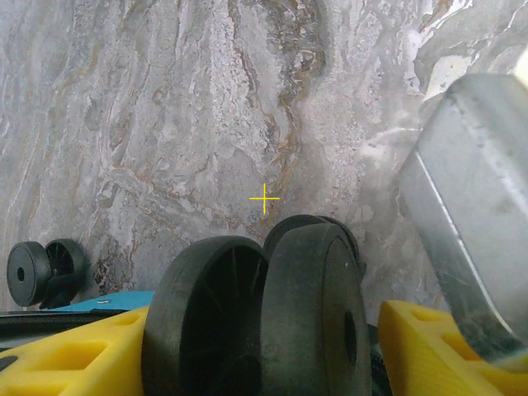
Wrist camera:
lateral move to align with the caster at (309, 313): right by 0.7cm
